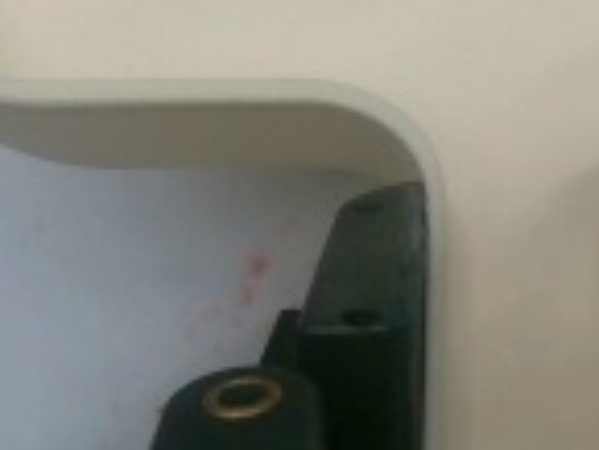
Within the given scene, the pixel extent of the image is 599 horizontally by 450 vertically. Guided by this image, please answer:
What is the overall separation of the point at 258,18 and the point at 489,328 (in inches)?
2.32

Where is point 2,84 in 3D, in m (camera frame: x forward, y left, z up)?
(0.102, 0.029, 0.014)

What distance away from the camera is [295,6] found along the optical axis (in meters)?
0.134

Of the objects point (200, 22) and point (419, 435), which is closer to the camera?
point (419, 435)

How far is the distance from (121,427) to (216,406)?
0.123 metres

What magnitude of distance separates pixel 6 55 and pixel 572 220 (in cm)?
7.8

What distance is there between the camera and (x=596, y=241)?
104 mm

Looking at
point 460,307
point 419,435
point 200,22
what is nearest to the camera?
point 419,435

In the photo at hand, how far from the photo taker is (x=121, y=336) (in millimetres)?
191

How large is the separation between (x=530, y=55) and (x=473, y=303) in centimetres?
4.0

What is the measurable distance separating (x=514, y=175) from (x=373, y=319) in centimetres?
4.9

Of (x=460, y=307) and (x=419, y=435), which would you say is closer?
(x=419, y=435)

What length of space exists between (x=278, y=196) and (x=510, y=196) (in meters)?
0.090

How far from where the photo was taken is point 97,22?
0.136 m

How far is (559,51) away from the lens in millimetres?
123

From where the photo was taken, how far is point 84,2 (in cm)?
13.8

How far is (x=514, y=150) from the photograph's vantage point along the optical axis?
11.4 centimetres

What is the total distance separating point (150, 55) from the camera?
13.4 cm

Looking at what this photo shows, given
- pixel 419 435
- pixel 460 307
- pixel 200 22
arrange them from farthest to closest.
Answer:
pixel 200 22
pixel 460 307
pixel 419 435

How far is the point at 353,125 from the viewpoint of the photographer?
10.1cm

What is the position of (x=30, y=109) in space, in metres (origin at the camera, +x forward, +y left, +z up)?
(0.103, 0.027, 0.012)

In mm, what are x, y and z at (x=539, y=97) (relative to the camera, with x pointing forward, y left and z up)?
(119, -32, 17)

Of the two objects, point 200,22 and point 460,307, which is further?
point 200,22
